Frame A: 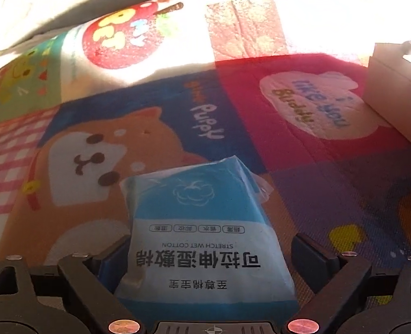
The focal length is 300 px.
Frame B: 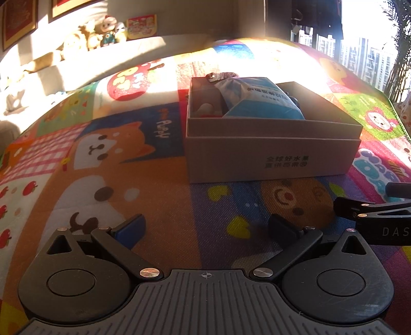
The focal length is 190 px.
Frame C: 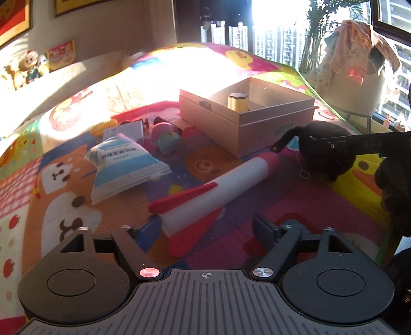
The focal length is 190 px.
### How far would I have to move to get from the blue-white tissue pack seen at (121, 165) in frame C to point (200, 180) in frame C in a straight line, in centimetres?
10.0cm

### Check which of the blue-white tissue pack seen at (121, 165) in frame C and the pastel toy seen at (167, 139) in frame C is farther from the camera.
the pastel toy

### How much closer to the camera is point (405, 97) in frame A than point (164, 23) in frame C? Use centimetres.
76.8cm

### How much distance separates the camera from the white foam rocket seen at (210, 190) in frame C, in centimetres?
16.9cm

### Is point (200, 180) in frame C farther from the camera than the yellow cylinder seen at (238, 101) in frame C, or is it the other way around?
the yellow cylinder seen at (238, 101) in frame C

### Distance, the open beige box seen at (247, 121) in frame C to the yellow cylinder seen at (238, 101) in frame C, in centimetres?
14.9cm

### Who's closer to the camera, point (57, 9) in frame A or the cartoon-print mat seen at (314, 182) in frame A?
the cartoon-print mat seen at (314, 182) in frame A

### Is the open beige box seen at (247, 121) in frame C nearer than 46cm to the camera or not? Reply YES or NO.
YES

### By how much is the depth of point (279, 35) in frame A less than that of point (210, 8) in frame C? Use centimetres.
106.9cm

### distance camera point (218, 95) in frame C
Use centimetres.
42.0cm

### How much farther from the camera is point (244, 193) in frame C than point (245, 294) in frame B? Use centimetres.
17.1cm

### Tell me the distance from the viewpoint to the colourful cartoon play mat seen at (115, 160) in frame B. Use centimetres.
23.1cm

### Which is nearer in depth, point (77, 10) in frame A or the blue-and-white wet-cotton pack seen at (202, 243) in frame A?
the blue-and-white wet-cotton pack seen at (202, 243) in frame A

